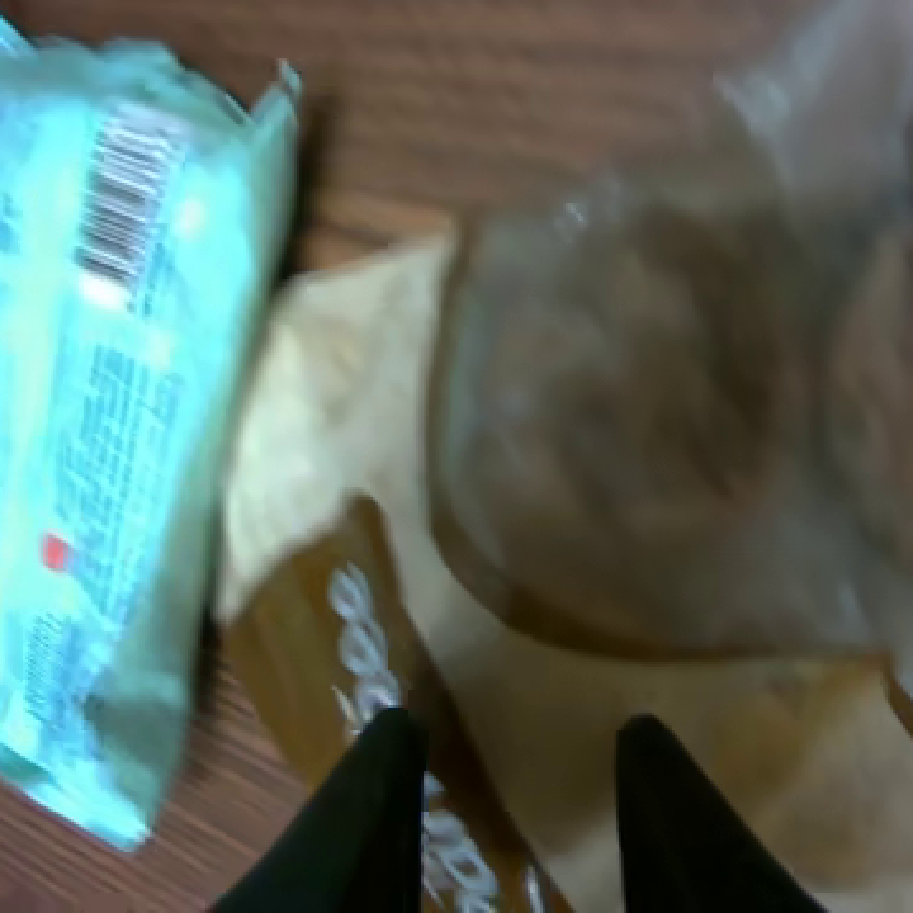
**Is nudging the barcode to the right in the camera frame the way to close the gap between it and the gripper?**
Yes.

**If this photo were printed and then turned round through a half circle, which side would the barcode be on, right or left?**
Right.

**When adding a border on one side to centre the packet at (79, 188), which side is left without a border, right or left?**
Right.

